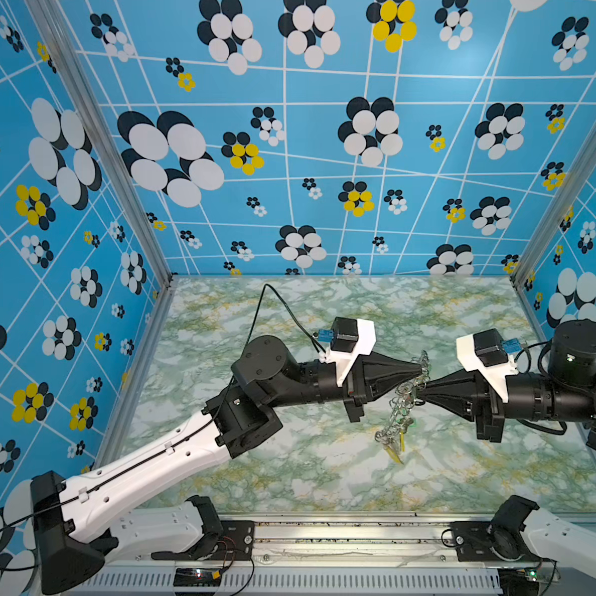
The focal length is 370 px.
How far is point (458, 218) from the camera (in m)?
1.092
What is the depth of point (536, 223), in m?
1.098
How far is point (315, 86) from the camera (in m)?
0.825
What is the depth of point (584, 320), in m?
0.412
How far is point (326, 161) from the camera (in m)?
0.963
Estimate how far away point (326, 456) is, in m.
0.864
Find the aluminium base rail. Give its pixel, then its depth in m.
(297, 557), 0.733 m
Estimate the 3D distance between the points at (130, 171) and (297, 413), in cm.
76.6
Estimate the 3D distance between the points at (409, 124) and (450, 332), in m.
0.576
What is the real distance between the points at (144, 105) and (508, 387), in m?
0.933
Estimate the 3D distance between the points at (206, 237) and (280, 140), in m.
0.386
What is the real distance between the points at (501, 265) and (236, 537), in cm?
109.3
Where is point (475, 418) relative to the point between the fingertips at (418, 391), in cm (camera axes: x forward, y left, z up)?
-1.8, -7.1, -3.1
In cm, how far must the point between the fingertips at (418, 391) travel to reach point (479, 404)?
8.0
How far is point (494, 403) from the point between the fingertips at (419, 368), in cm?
9.5
